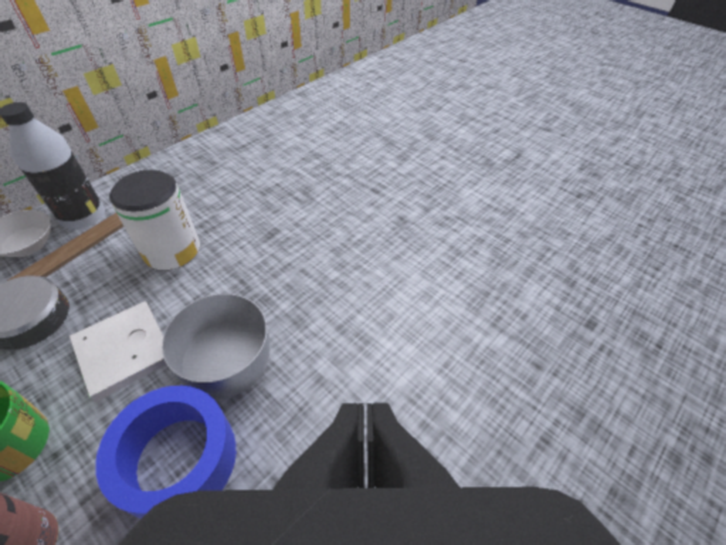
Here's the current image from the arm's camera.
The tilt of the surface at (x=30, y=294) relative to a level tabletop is 0°.
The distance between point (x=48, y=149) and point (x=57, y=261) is 14.0 centimeters.
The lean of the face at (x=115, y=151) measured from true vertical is 0°.
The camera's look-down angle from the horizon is 50°.
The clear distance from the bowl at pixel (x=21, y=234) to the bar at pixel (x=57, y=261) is 1.5 centimeters.
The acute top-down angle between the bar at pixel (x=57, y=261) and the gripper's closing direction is 55°.
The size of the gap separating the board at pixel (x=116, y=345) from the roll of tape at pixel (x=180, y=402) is 5.1 centimeters.
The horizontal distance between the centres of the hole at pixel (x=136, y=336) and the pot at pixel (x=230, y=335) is 10.3 centimeters.
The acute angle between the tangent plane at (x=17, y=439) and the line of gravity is 2°.
